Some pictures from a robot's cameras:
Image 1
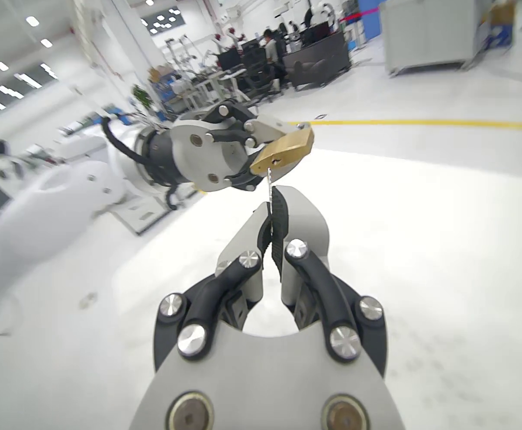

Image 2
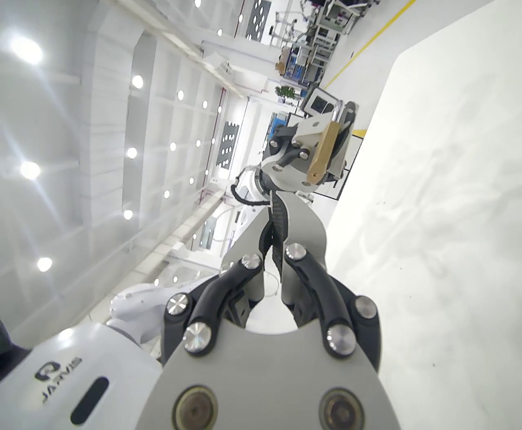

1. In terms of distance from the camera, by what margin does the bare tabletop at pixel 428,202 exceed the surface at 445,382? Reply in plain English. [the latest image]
It's 4.2 inches farther away.
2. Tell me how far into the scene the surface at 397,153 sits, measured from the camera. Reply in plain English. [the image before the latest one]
Looks like 55.6 inches.
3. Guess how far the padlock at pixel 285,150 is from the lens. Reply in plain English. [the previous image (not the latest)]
Its depth is about 5.8 inches.
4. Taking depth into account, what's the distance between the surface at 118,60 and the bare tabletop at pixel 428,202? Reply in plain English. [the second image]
I get 197.3 inches.
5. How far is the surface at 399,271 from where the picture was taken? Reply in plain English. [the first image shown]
Estimated at 10.2 inches.
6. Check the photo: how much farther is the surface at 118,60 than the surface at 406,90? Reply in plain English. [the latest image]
It's 116.8 inches farther away.
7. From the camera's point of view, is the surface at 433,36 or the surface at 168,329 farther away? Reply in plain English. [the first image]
The surface at 433,36, by depth.
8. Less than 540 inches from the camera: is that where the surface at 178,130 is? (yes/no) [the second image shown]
yes
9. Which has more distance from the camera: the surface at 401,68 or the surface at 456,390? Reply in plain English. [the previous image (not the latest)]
The surface at 401,68 is further.
